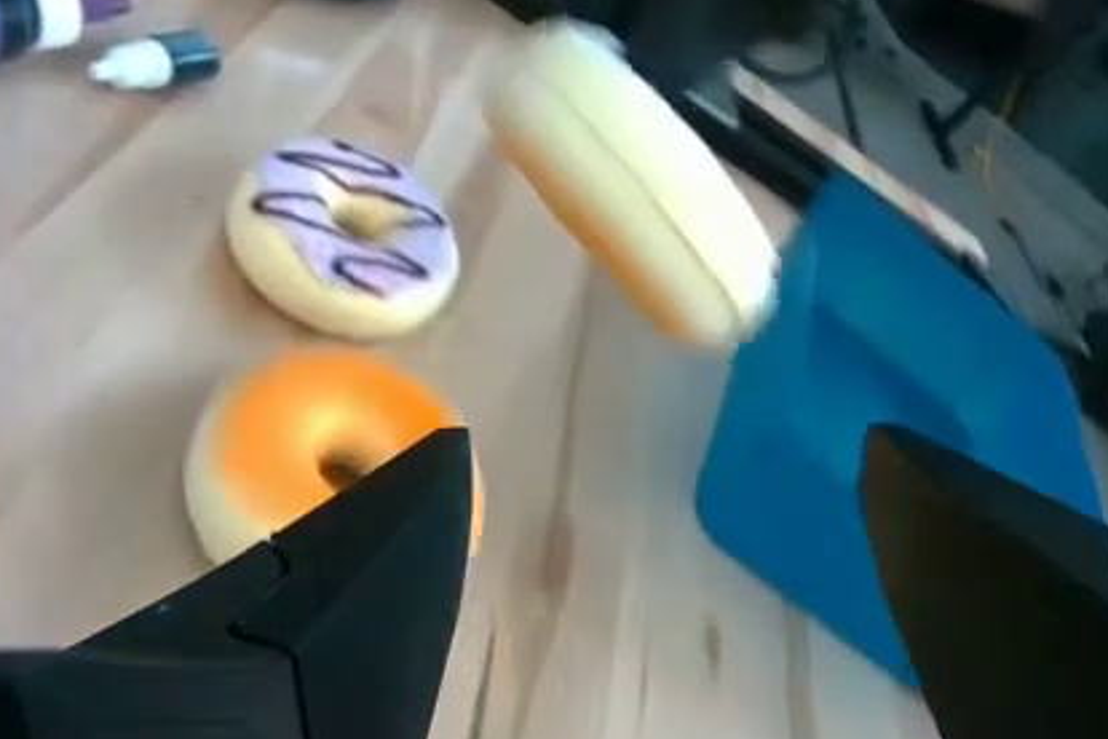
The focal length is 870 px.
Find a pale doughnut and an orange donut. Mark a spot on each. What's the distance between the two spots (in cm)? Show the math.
Pale doughnut: at (624, 172), depth ~ 17.0 cm
Orange donut: at (327, 411), depth ~ 24.6 cm
Difference across the image ~ 9.8 cm
Depth difference = 24.6 - 17.0 = 7.6 cm
Straight-line distance = sqrt(difference across the image**2 + depth difference**2) = sqrt(9.8**2 + 7.6**2) = 12.4 cm
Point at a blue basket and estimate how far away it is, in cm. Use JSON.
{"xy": [887, 346], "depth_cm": 53.6}
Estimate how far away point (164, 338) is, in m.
0.262
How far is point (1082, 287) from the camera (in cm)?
403.1
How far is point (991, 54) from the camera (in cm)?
22.3
